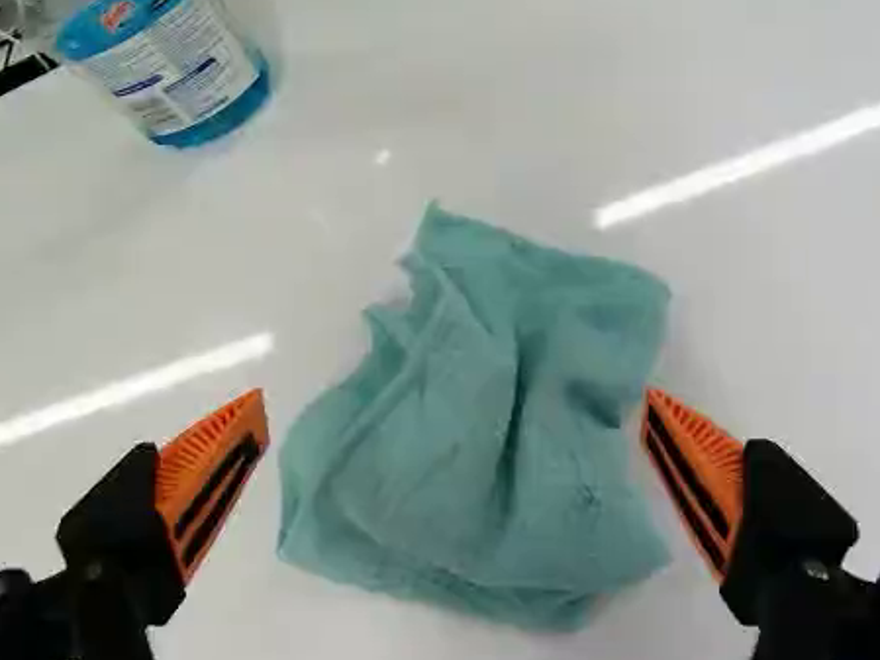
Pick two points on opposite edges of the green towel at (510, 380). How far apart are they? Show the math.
True size ≈ 19.8 cm
Endpoints: (443, 604), (550, 250)
Size in pixels = √((550 − 443)² + (604 − 250)²) = 370 px
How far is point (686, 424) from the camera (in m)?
0.15
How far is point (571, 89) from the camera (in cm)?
33.1
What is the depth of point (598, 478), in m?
0.22
